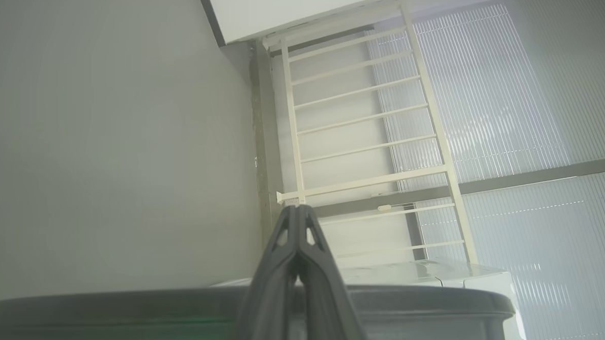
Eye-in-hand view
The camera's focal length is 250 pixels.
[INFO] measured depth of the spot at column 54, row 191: 47.0 cm
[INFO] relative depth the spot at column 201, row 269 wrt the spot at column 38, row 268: 43.7 cm
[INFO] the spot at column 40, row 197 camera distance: 44.5 cm
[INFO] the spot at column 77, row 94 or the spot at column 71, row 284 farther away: The spot at column 77, row 94
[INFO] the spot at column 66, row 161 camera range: 50.3 cm
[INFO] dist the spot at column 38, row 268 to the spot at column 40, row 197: 12.8 cm
